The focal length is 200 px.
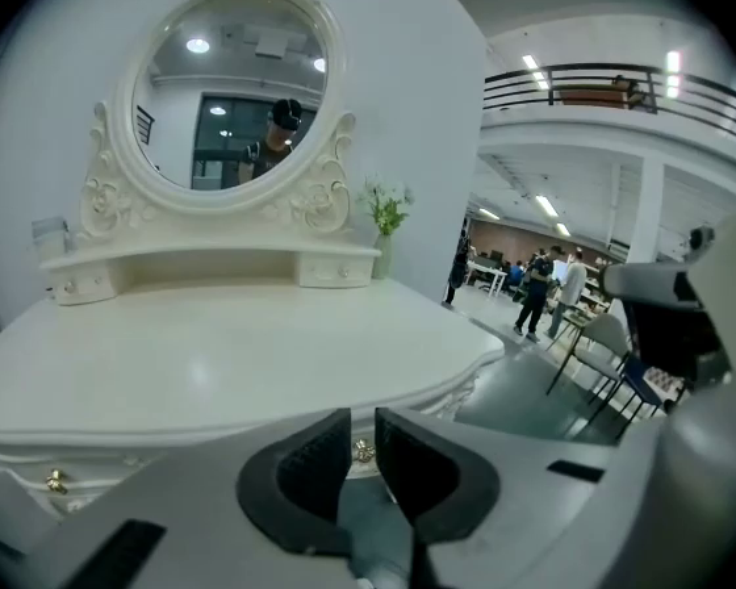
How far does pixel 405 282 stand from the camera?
729 millimetres

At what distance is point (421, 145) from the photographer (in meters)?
0.558

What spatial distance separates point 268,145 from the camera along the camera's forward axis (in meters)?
0.353

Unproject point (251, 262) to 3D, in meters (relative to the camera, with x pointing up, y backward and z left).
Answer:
(0.074, -0.394, 0.254)

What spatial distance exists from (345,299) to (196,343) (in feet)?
0.861

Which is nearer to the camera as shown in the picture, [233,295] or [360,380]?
[360,380]

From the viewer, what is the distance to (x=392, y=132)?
0.492m

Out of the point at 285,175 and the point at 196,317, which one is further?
the point at 285,175

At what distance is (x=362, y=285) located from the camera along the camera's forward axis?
0.475m

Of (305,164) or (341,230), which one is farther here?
(341,230)

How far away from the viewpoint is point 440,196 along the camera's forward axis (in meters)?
0.682

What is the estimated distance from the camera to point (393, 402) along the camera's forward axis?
0.176 m

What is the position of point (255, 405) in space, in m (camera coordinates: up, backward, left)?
(-0.092, -0.136, 0.094)

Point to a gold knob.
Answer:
[362, 451]

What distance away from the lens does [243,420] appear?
12.0 cm

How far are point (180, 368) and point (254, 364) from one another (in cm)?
7.9

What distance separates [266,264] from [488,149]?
3.428 meters

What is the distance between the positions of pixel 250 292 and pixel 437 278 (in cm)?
71.7
